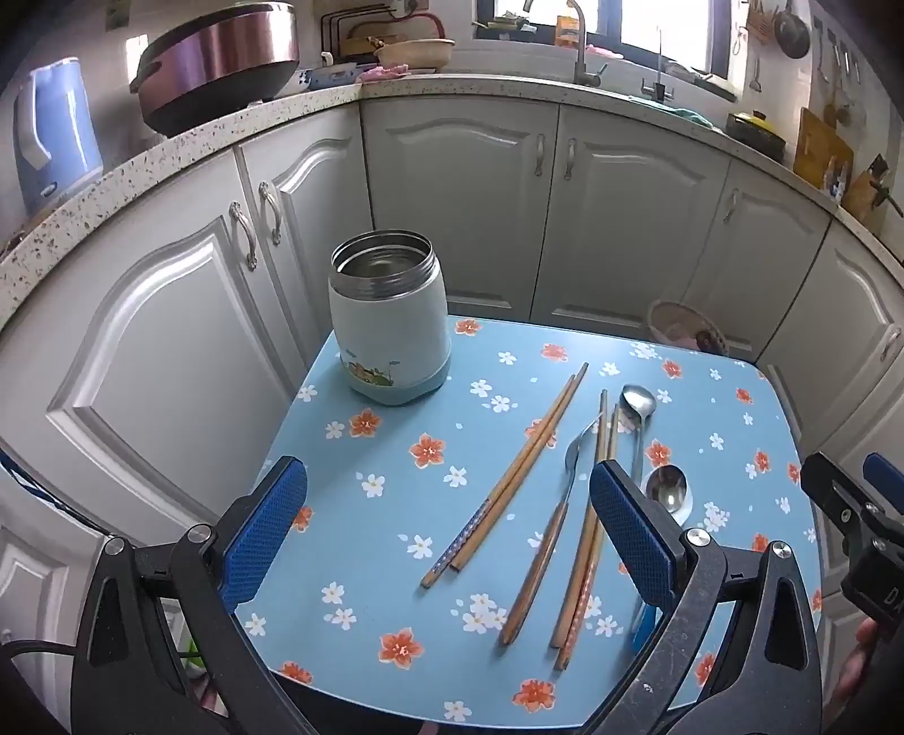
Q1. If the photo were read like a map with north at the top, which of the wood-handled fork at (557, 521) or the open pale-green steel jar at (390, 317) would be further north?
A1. the open pale-green steel jar

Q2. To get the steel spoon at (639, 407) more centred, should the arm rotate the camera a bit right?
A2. yes

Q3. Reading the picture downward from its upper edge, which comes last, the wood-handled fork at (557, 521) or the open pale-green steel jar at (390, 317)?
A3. the wood-handled fork

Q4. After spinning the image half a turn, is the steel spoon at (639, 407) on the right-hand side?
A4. no

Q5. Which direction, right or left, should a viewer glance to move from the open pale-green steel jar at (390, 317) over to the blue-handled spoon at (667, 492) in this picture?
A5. right

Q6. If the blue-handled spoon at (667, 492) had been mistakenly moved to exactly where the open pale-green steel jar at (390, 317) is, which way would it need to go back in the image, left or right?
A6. right

